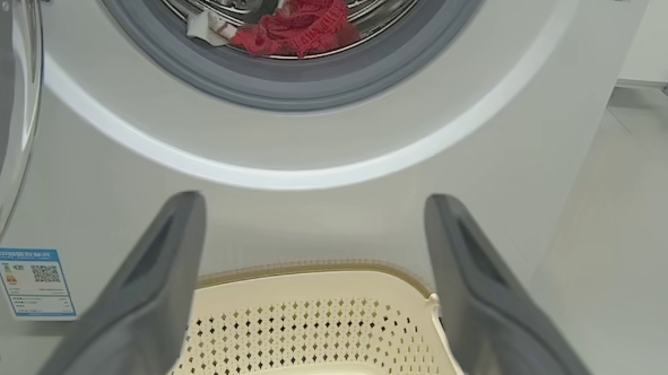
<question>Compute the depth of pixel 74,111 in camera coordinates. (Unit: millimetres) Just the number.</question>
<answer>431</answer>
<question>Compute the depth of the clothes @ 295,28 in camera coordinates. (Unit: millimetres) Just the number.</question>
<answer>511</answer>
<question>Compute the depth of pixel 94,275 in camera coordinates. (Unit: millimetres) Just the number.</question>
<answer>543</answer>
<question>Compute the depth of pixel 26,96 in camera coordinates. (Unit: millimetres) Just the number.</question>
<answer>265</answer>
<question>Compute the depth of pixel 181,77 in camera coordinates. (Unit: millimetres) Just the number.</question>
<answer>442</answer>
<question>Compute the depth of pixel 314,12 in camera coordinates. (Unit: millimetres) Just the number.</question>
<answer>505</answer>
